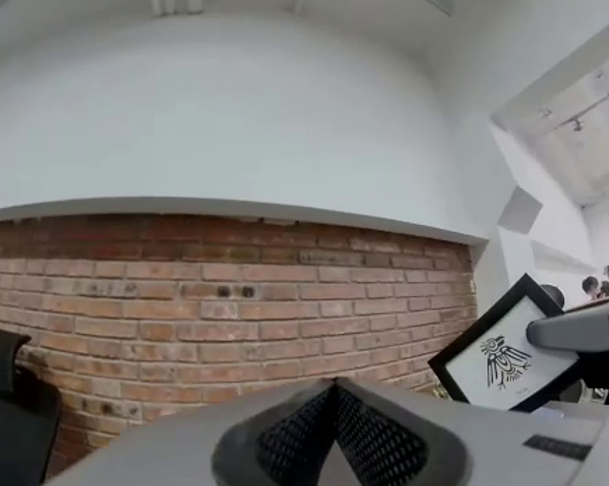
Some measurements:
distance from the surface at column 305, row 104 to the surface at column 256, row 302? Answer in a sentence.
The real-world distance between the surface at column 305, row 104 and the surface at column 256, row 302 is approximately 76.2 centimetres.
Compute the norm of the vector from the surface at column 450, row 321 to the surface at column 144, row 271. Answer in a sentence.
The vector from the surface at column 450, row 321 to the surface at column 144, row 271 has a length of 117.8 centimetres.
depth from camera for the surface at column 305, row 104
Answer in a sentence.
The surface at column 305, row 104 is at a depth of 77.8 centimetres.
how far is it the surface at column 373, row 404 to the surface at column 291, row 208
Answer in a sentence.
The estimated distance from the surface at column 291, row 208 to the surface at column 373, row 404 is 58.5 centimetres.
